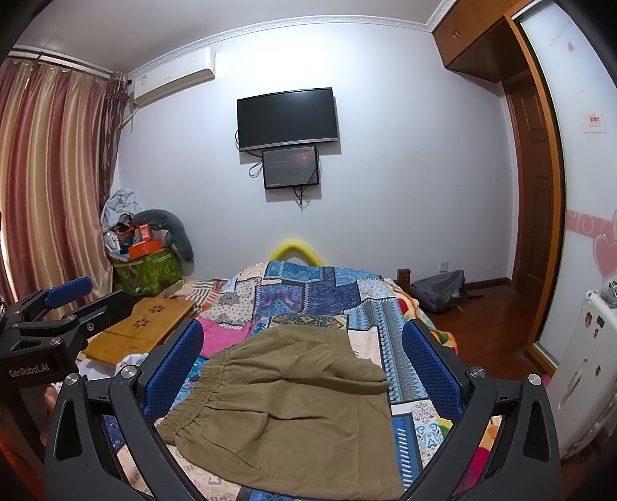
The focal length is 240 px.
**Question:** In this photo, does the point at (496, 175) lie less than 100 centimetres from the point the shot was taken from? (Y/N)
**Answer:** N.

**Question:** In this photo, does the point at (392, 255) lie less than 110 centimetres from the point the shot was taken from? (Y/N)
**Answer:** N.

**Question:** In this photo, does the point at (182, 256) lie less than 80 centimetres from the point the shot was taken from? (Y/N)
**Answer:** N.

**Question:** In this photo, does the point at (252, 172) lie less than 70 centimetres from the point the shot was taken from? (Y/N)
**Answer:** N.

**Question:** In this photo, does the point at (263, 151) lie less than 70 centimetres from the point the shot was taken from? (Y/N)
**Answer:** N.

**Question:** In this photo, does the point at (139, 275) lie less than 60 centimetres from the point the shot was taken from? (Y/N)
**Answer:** N.

